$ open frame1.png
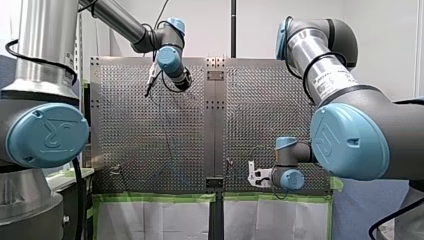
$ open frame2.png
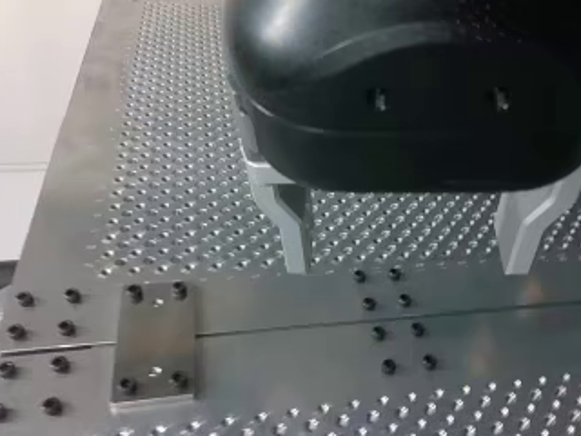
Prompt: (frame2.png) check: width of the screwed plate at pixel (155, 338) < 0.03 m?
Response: Nope

